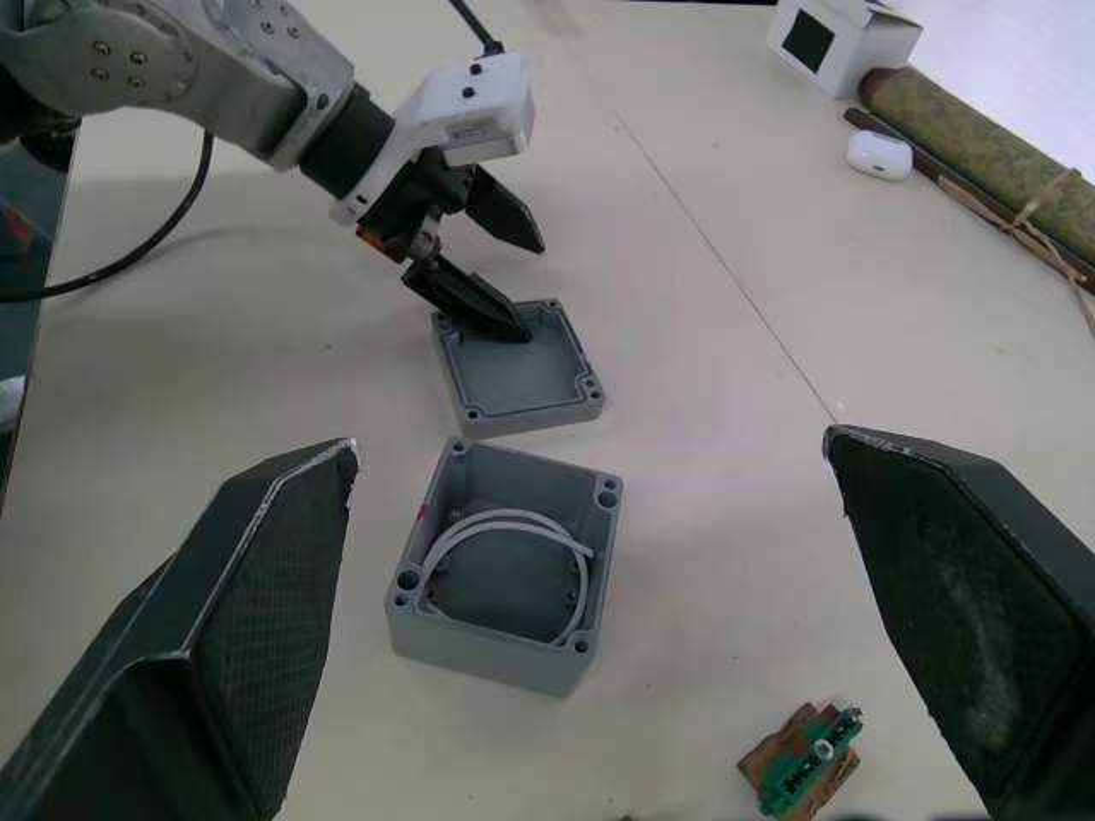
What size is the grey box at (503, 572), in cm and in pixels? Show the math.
Physical span ≈ 8.1 cm
Edges: (478, 675), (533, 457)
Span in pixels = √((533 - 478)² + (675 - 457)²) = 225 px
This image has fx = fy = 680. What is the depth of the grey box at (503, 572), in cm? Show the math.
Depth = focal length × physical span / span in pixels = 680 × 8.1 / 225 = 24.5 cm
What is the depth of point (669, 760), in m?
0.245
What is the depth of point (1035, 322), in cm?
46.0
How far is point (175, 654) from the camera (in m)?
0.056
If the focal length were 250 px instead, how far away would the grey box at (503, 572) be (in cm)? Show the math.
Depth = focal length × physical span / span in pixels = 250 × 8.1 / 225 = 9.0 cm
